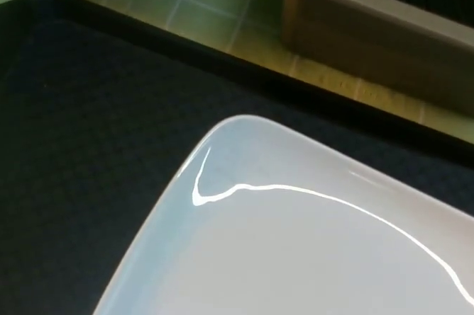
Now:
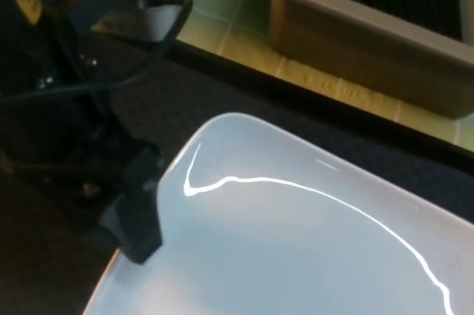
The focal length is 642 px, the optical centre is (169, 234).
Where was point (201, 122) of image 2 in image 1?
[210, 125]
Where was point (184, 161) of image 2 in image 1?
[192, 168]
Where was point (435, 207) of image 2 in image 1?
[466, 216]
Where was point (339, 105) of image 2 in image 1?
[359, 106]
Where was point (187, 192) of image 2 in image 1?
[196, 201]
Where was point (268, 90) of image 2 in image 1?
[282, 91]
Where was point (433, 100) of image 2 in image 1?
[461, 100]
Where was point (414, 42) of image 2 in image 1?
[444, 36]
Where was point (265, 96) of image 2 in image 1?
[278, 97]
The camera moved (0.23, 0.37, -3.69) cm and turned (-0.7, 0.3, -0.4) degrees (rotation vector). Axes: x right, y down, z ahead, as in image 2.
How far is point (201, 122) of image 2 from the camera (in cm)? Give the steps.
In image 1: (210, 125)
Lens distortion: small
Without the rotation = (210, 125) rotated by (0.7, -0.3, 0.4) degrees = (207, 117)
Shift in x = 207 - 201 = 6 px, too small to triangulate
Estimated depth: about 46.8 cm
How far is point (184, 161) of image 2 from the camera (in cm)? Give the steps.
In image 1: (192, 168)
Lens distortion: small
Without the rotation = (192, 168) rotated by (0.7, -0.3, 0.4) degrees = (189, 160)
Shift in x = 189 - 184 = 5 px, too small to triangulate
Estimated depth: about 43.8 cm
